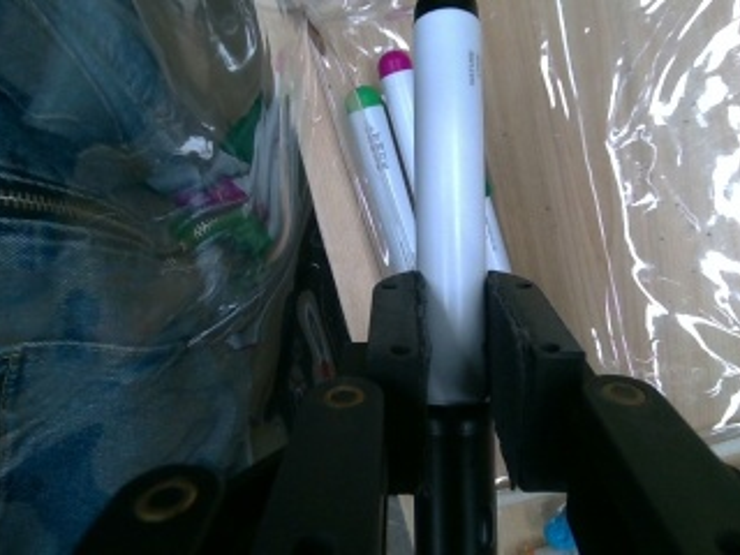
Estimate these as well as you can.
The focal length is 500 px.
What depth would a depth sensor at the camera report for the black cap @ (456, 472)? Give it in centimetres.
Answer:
Around 9.2 cm
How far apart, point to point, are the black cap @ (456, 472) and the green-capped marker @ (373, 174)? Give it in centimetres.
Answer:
Around 14.3 cm
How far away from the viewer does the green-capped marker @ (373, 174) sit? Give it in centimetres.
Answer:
Around 21.0 cm
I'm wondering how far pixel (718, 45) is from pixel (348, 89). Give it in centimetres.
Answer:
Around 15.1 cm
